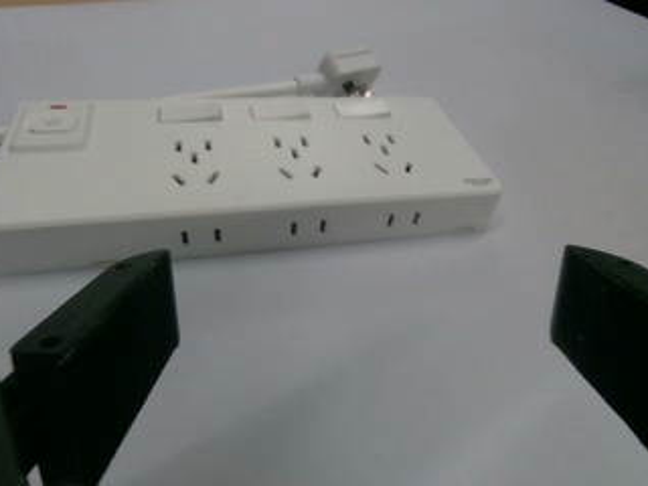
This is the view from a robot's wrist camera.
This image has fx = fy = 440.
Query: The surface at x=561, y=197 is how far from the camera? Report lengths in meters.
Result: The z-distance from the camera to the surface at x=561, y=197 is 0.246 m.
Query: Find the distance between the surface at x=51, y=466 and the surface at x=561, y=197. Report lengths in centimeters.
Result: From the surface at x=51, y=466 to the surface at x=561, y=197 it is 25.8 cm.
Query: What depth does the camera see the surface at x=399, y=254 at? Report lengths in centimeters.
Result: The surface at x=399, y=254 appears at a camera distance of 20.0 cm.
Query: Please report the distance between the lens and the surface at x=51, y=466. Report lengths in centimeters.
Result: The surface at x=51, y=466 sits 6.4 cm from the camera.
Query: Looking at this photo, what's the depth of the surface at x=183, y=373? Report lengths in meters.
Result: The range from the camera to the surface at x=183, y=373 is 0.148 m.
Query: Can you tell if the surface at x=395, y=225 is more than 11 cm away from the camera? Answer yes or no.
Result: yes
